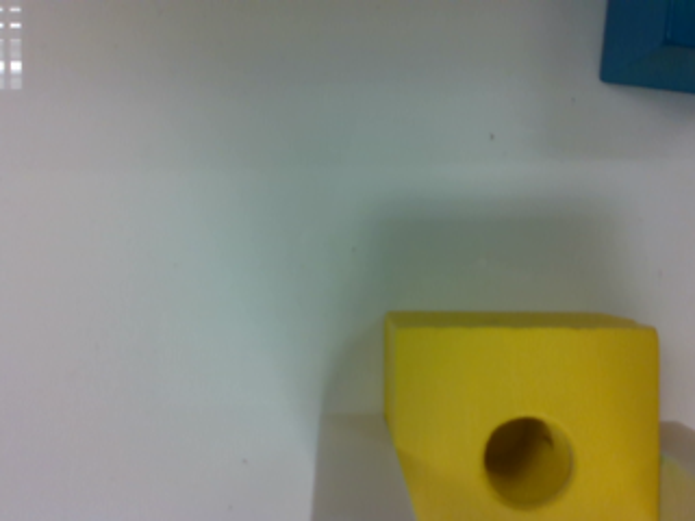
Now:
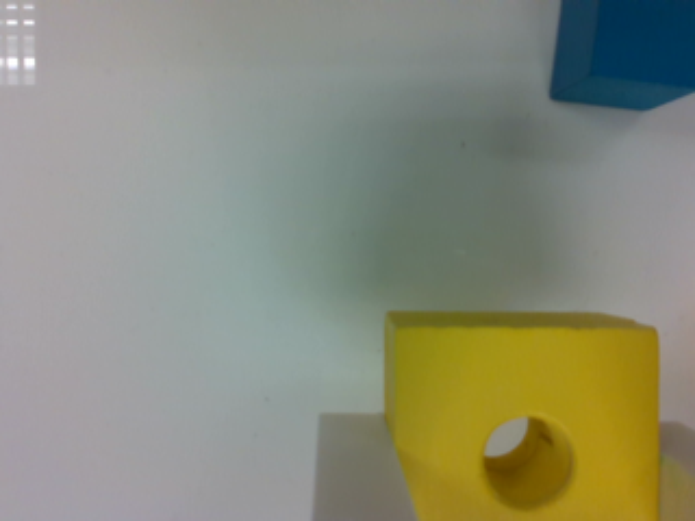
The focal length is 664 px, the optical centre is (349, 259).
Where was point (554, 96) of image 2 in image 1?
[607, 79]
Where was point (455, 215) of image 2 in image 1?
[482, 226]
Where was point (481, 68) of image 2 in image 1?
[514, 42]
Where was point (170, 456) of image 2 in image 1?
out of view
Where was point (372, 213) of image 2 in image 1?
[379, 224]
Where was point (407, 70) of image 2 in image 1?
[422, 45]
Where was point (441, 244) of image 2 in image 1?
[466, 261]
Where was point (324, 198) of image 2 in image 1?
[319, 205]
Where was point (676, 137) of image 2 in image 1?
out of view
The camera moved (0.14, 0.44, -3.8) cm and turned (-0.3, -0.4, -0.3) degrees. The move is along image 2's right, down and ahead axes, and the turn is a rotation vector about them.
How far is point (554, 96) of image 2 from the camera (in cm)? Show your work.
In image 1: (607, 79)
Lens distortion: small
Without the rotation = (607, 79) rotated by (0.3, 0.4, 0.3) degrees = (614, 76)
Disparity in x = 614 - 554 = 60 px
Pixels from centre = 614 - 349 = 265 px
Depth = (focal length × move right - pixels from centre × move ahead) / disparity = (664 × 0.14 - 265 × (-3.8)) / 60 = (92.96 - (-1007)) / 60 = 1099.96 / 60 = 18.3 cm
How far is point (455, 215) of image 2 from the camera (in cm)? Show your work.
In image 1: (482, 226)
Lens distortion: small
Without the rotation = (482, 226) rotated by (0.3, 0.4, 0.3) degrees = (487, 223)
Disparity in x = 487 - 455 = 32 px
Pixels from centre = 487 - 349 = 138 px
Depth = (focal length × move right - pixels from centre × move ahead) / disparity = (664 × 0.14 - 138 × (-3.8)) / 32 = (92.96 - (-524.4)) / 32 = 617.36 / 32 = 19.3 cm
